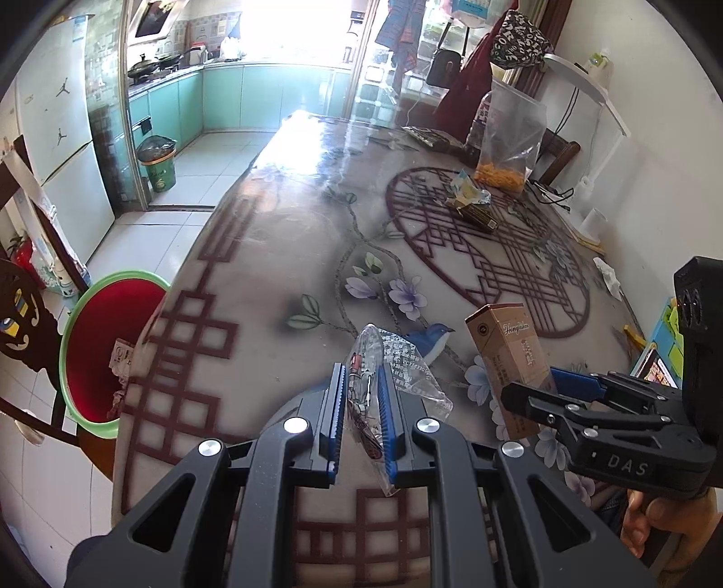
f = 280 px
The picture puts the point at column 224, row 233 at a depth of 0.30 meters.
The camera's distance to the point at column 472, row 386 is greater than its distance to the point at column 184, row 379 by 0.06 meters.
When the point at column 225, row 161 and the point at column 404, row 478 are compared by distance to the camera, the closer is the point at column 404, row 478.
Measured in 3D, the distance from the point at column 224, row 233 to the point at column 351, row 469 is 0.28 meters.
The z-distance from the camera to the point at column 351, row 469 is 0.18 meters.
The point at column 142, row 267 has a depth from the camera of 1.08 meters.
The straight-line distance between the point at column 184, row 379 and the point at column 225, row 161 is 2.16 meters.
